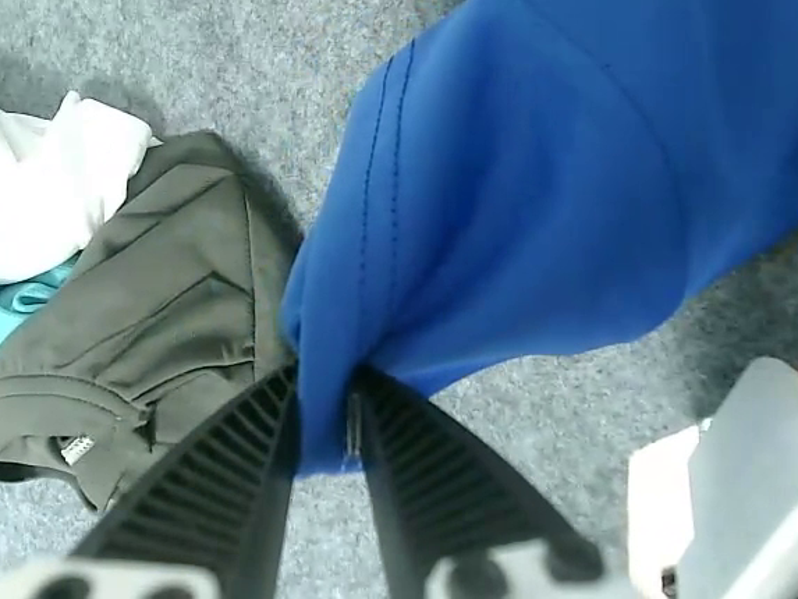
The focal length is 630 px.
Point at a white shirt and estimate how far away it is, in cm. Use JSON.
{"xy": [11, 197], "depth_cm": 24.1}
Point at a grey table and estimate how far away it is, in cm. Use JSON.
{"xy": [206, 14], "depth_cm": 23.9}
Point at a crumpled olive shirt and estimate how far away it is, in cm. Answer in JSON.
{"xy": [138, 335], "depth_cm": 22.8}
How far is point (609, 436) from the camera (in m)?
0.206
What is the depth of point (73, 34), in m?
0.269
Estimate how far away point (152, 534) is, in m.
0.083
